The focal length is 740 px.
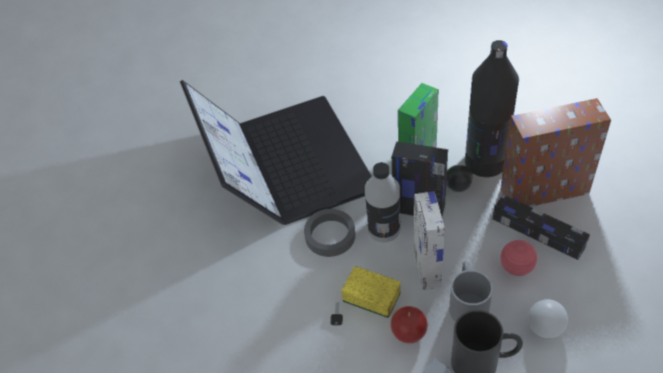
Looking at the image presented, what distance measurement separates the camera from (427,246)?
126.1 cm

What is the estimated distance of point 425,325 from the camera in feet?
4.17

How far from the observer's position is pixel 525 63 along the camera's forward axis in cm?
174.2

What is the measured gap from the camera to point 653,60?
67.41 inches

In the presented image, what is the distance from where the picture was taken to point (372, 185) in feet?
4.41

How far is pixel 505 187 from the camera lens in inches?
57.75

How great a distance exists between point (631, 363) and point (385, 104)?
771 millimetres

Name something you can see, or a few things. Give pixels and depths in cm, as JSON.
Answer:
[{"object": "bottle", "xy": [382, 204], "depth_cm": 135.4}, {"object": "box", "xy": [428, 240], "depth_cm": 124.8}, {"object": "sponge", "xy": [371, 291], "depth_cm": 133.0}]

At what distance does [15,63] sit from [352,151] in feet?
3.08

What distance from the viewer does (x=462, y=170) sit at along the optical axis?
147.4 centimetres

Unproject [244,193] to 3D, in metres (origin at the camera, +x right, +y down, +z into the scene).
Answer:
(-0.164, 0.013, 1.393)

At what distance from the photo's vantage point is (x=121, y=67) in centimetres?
185.8

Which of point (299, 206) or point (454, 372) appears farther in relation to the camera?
point (299, 206)

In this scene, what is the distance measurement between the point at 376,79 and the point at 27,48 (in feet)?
3.03

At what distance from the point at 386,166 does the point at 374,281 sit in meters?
0.21

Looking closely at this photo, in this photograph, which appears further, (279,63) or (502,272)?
(279,63)

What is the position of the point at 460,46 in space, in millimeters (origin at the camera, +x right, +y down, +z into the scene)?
(314, -341, 1801)

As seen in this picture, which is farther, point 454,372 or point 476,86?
point 476,86
